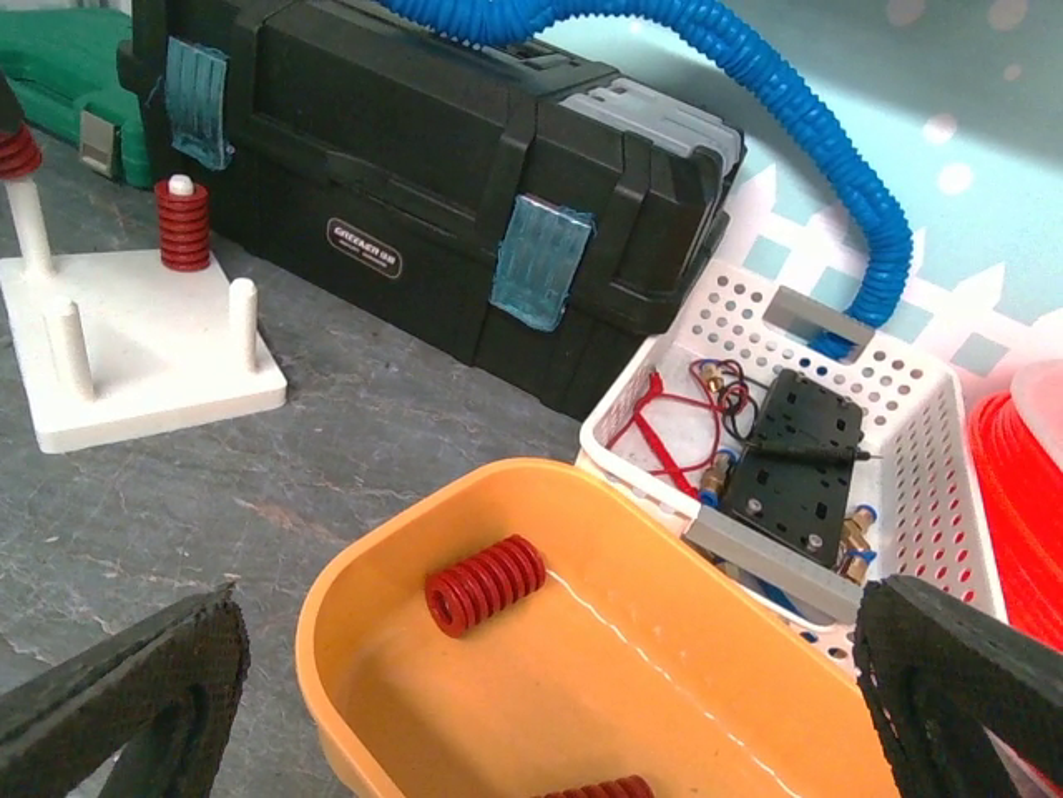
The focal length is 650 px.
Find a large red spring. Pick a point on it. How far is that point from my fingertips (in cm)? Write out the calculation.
Where the fingertips would meet: at (533, 619), depth ≈ 9.6 cm
Large red spring: at (495, 577), depth ≈ 29.3 cm
Ahead = object depth - fingertip depth = 29.3 - 9.6 = 19.7 cm
Right of the fingertips ≈ -1.5 cm
Down from the fingertips ≈ 4.9 cm
Distance = √(ahead² + right² + down²) = √(19.7² + (-1.5)² + 4.9²) = 20.4 cm
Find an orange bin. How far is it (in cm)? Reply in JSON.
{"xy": [640, 665], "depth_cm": 30.4}
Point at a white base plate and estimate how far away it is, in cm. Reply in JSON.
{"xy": [163, 364], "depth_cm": 35.3}
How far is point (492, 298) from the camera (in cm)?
39.1
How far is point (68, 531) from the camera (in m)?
0.282
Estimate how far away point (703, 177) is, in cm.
34.8
